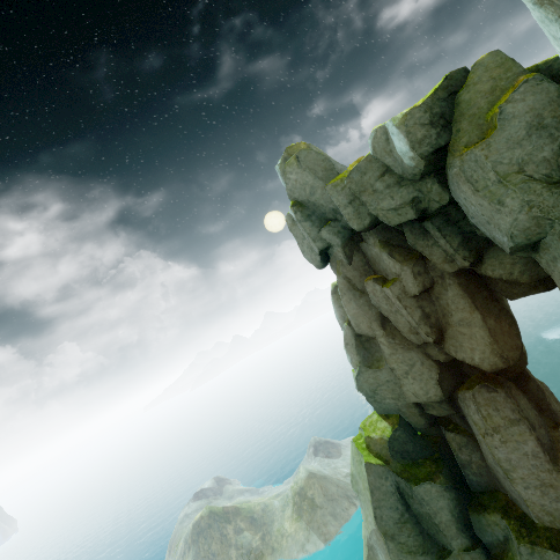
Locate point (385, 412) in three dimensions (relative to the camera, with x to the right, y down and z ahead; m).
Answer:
(5.10, 6.37, 19.16)

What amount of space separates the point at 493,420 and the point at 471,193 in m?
9.77

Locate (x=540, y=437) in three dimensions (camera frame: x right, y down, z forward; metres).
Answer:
(9.41, 5.64, 14.81)

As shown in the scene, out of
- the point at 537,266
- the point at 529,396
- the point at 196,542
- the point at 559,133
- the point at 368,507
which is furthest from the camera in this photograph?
the point at 196,542

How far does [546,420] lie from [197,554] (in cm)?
4797

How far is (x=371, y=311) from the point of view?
56.8 ft

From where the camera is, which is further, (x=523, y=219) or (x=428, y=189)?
(x=428, y=189)

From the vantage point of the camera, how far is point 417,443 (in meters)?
18.2

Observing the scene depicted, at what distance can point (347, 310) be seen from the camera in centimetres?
1789

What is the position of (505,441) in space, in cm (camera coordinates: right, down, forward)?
(839, 597, 1520)

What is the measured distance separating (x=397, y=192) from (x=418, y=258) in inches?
121

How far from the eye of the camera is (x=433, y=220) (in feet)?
42.2

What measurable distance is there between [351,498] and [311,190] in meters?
43.9

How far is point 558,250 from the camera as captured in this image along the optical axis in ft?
30.7

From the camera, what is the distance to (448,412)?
17.4m

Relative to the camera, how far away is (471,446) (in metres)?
16.9

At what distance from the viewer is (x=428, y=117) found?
414 inches

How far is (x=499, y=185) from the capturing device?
9521 millimetres

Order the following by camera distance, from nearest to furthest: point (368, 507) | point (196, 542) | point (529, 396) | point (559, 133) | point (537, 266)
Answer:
point (559, 133)
point (537, 266)
point (529, 396)
point (368, 507)
point (196, 542)

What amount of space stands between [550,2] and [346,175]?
28.2 ft

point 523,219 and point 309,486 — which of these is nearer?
point 523,219

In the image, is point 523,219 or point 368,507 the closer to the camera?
point 523,219

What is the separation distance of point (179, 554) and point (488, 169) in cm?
6135
